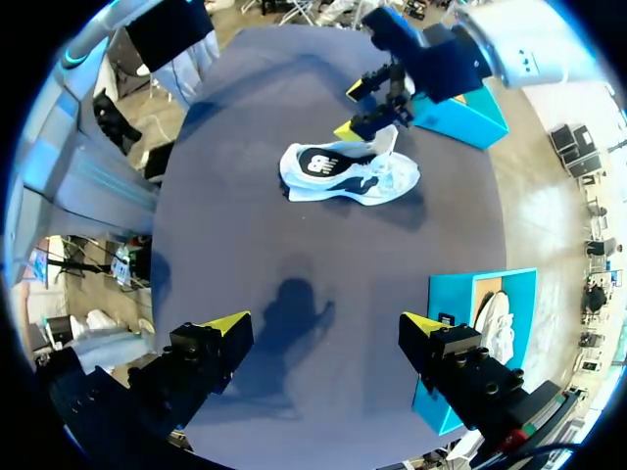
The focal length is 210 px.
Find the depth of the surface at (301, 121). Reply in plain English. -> Estimated at 43.3 centimeters.
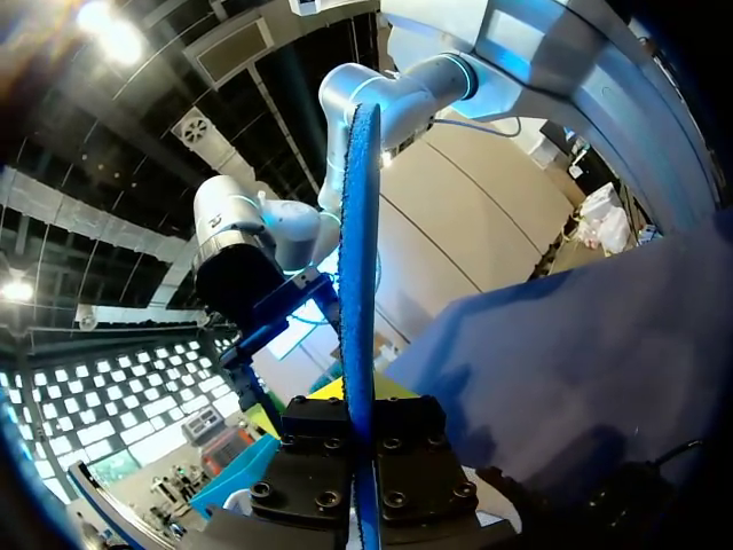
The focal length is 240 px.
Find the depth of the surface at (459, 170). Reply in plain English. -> Estimated at 213.9 centimeters.
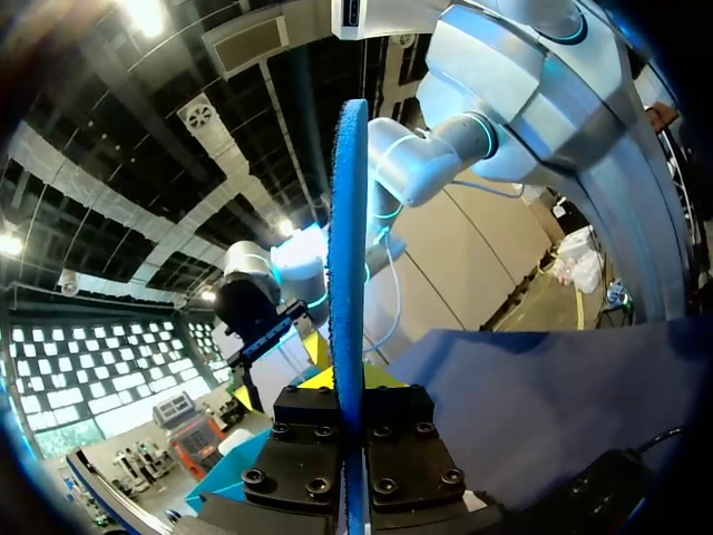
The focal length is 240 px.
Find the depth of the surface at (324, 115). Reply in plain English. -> Estimated at 525.1 centimeters.
